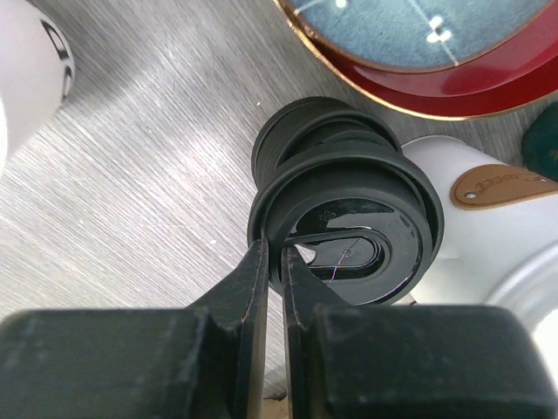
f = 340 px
The depth of the surface at 519,273 is 14 centimeters.
The surface at 422,105 has a depth from the camera of 22 centimeters.
The surface at 305,88 lies at a distance from the surface at 265,174 of about 7 centimeters.
Comparing the surface at 471,279 with the surface at 83,98, the nearer to the camera is the surface at 471,279.
The surface at 305,88 is more remote from the camera than the surface at 348,143 by 9 centimeters.
